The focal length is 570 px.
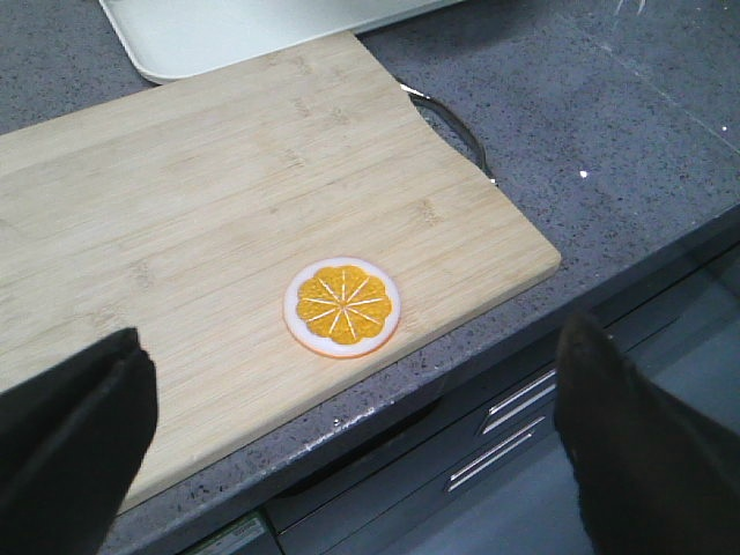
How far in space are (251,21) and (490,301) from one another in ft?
0.986

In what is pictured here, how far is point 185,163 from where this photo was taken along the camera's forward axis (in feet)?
1.109

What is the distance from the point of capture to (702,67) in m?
0.436

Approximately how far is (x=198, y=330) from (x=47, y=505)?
20.9cm

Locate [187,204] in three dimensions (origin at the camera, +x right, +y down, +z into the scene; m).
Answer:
(-0.103, -0.027, 0.320)

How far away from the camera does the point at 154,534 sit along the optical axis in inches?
9.24

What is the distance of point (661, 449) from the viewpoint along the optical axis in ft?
0.245

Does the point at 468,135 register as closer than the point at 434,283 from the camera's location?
No

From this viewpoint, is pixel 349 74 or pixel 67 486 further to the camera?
pixel 349 74

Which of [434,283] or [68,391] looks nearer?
[68,391]

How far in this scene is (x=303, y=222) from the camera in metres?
0.316

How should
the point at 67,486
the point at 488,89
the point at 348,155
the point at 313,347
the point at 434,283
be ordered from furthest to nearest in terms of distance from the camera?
the point at 488,89, the point at 348,155, the point at 434,283, the point at 313,347, the point at 67,486

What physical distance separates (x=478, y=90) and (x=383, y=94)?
0.077m

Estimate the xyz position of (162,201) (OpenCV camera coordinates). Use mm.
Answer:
(-117, -28, 320)

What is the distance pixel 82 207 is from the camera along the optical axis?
1.035ft

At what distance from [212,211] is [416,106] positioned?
6.53 inches

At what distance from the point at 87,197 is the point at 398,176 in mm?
177

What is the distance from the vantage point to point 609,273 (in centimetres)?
32.2

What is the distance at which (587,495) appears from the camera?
0.089 m

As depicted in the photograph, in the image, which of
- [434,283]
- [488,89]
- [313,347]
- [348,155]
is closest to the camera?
[313,347]

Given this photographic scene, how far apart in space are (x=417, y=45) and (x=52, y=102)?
0.265 meters

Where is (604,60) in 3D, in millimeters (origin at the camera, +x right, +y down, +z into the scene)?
(179, -146, 438)

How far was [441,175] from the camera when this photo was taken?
340 millimetres
